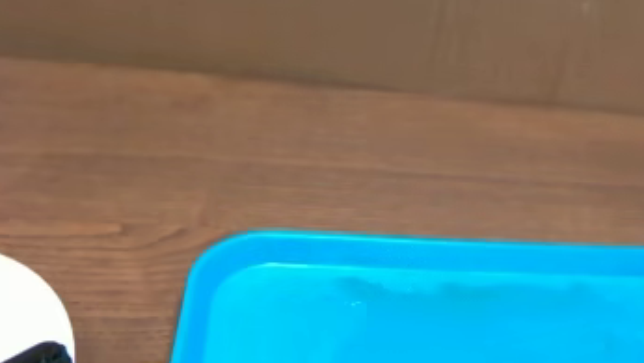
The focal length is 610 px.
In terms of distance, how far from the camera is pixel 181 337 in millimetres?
294

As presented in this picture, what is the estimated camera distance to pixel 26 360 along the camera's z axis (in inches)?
3.48

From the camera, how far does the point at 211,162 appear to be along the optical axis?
1.523 ft

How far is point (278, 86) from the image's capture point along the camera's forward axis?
594mm

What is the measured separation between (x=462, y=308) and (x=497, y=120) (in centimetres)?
28.7

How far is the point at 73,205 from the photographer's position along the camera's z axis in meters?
0.402

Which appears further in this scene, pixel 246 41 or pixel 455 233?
pixel 246 41

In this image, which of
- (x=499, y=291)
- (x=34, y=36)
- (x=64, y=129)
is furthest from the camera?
(x=34, y=36)

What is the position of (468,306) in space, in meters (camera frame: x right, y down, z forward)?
(0.087, 0.074, 0.354)

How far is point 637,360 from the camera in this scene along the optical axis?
32.9 centimetres

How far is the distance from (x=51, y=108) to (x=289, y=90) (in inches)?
8.16

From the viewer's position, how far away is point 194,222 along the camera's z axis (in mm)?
400

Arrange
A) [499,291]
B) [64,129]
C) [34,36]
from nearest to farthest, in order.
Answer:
[499,291] < [64,129] < [34,36]

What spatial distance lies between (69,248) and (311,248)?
0.141 metres

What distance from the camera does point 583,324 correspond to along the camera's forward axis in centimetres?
35.0

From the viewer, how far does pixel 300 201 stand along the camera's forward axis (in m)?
0.433

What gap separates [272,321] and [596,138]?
1.322 ft

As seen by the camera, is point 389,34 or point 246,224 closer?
point 246,224

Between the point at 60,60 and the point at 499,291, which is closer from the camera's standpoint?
the point at 499,291

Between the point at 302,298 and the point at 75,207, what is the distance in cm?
16.4

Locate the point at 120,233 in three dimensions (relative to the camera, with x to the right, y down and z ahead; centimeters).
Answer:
(-12.3, 3.2, 38.3)

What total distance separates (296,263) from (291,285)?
1.9 centimetres

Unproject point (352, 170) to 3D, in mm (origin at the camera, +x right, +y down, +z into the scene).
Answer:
(25, -9, 475)
